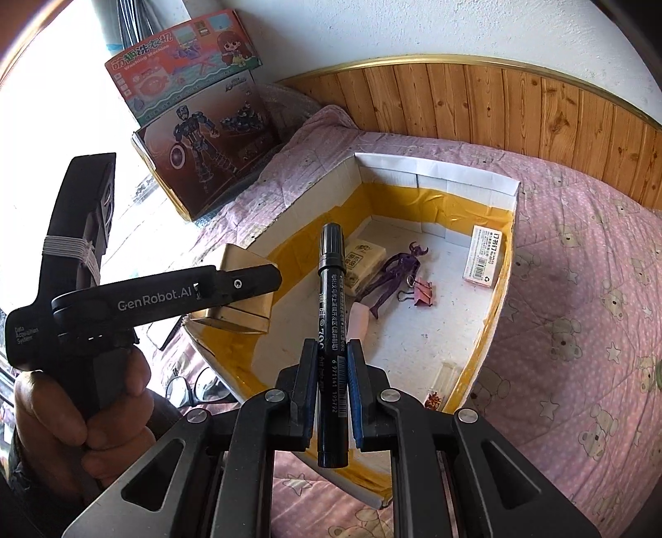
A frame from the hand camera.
<question>Give the depth of the point at <498, 163> relative to the camera. (in cm)</question>
<answer>42.0 cm, roughly.</answer>
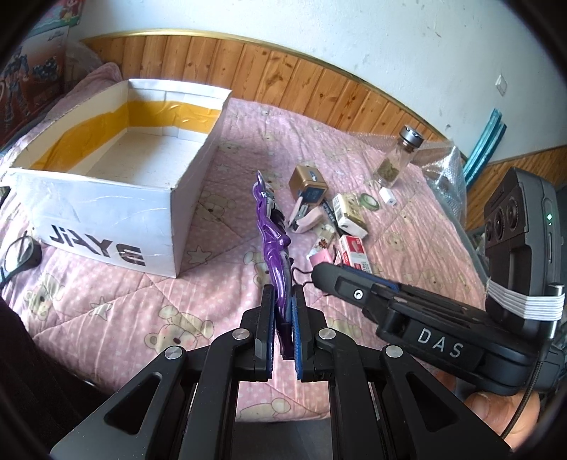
<question>Give the depth of the point at <324, 233> relative to the camera. (in cm)</question>
<answer>34.1 cm, roughly.</answer>
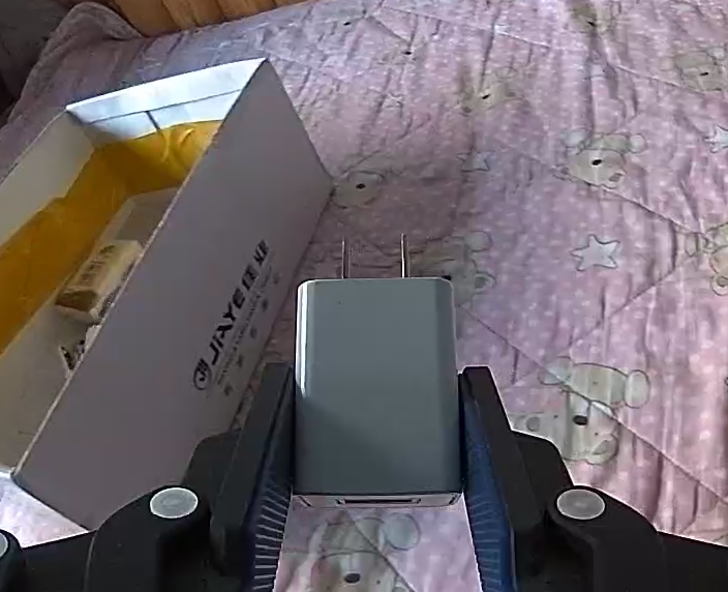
<question>Give the depth of the point at <50, 39> relative to the camera. (in cm)</question>
<answer>84.8 cm, roughly.</answer>
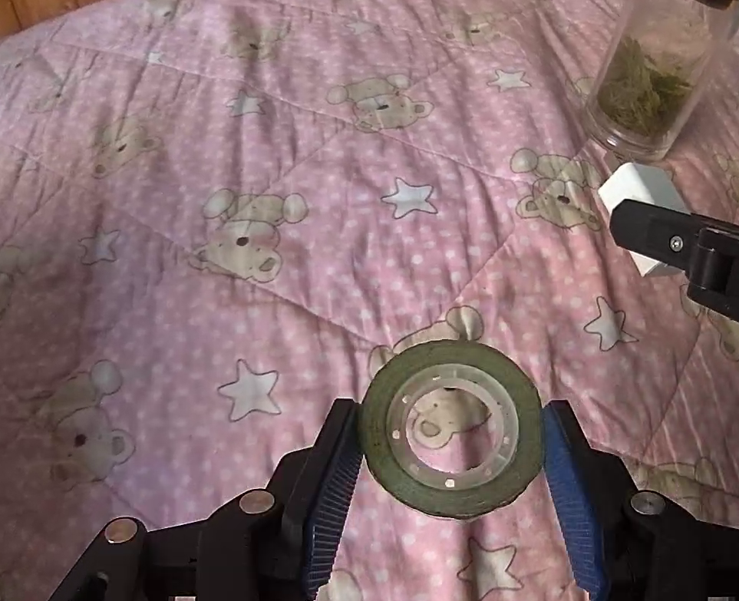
<question>Give the depth of the point at <617, 34> relative to the camera. (in cm)</question>
<answer>23.9 cm, roughly.</answer>
